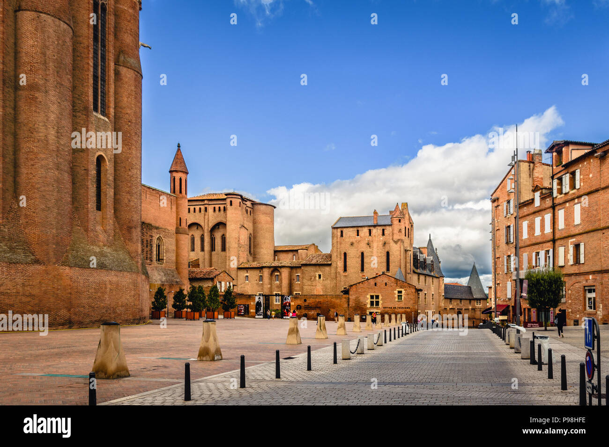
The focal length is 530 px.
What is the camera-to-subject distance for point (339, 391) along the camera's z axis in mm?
10375

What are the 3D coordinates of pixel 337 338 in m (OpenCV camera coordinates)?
(1.64, 5.82, 26.66)

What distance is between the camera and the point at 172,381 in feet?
38.3

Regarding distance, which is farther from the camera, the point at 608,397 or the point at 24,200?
the point at 24,200

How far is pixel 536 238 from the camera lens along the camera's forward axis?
4784 cm

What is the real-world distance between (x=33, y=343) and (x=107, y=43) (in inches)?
977

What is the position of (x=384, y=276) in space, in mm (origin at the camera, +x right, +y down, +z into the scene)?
(10357, 6834, 68562)

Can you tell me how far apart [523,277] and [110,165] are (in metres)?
37.7

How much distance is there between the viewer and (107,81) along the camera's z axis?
38.2m

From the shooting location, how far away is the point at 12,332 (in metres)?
27.5

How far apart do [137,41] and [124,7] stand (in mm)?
2677

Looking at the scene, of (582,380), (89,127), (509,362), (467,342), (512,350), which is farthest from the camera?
(89,127)

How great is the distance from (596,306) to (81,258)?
3487 centimetres

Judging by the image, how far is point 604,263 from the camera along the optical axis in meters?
36.3

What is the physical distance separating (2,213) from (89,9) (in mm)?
15602

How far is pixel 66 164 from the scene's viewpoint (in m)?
32.5

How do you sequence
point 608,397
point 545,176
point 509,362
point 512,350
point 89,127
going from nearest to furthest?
point 608,397
point 509,362
point 512,350
point 89,127
point 545,176

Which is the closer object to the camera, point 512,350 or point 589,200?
point 512,350

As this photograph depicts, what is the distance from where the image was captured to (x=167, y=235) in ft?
200

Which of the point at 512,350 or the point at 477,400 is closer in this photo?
the point at 477,400

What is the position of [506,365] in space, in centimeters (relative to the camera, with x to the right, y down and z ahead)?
(580, 409, 1521)

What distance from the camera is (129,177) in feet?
130
